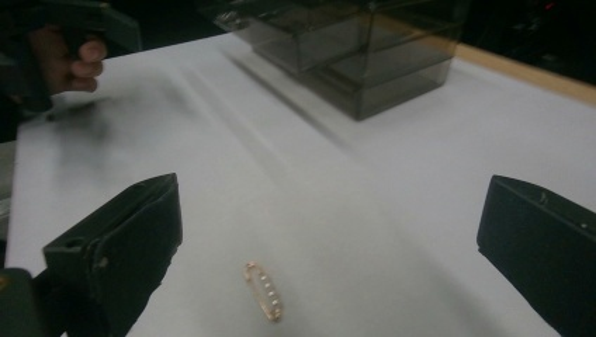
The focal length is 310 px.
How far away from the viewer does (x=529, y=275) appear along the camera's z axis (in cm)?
7.5

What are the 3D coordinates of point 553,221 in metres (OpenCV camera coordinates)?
(0.057, 0.012, 0.068)

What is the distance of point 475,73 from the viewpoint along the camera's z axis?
376mm

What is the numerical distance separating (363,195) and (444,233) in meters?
0.061

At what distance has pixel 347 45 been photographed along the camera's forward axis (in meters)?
0.246

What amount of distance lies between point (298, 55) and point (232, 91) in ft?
0.509

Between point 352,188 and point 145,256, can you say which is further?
point 352,188

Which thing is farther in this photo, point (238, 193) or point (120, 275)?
point (238, 193)

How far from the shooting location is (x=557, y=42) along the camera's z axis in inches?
53.30

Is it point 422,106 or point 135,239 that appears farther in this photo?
point 422,106

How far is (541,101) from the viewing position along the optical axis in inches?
12.72

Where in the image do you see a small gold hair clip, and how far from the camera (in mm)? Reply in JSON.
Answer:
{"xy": [263, 291], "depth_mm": 178}

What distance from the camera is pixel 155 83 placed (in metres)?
0.378

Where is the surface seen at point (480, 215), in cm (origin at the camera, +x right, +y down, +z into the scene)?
(12.9, 3.4, 21.5)

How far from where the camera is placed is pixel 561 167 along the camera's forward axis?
248 mm

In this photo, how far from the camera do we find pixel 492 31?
1.329 metres

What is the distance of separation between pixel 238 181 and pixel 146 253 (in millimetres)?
177

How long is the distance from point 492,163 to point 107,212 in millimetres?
279
